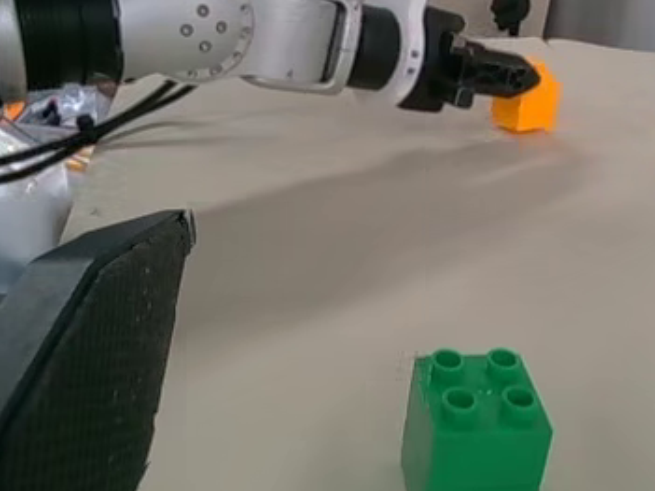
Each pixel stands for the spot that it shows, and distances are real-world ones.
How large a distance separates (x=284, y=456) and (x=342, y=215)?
156 millimetres

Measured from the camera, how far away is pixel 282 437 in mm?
233

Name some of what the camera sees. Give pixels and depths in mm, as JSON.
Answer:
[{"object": "green cube", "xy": [474, 447], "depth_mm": 184}]

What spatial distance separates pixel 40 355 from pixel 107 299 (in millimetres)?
12

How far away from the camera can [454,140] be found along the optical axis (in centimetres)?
46.4

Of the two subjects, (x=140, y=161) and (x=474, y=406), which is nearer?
(x=474, y=406)

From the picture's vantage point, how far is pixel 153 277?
0.092m

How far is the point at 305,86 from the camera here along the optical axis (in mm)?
381

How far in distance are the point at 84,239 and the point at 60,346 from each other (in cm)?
2.1

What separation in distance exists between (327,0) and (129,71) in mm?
102

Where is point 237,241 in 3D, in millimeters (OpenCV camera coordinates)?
(-38, -2, 332)

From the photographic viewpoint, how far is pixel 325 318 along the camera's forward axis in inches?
11.31

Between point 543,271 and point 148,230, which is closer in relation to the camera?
point 148,230

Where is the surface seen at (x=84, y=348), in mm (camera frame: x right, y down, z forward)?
(-23, 9, 73)

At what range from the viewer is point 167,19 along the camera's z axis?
0.327m

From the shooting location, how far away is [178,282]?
0.103 meters

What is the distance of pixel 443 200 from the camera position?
38.4 centimetres

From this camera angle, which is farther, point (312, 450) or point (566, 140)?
point (566, 140)
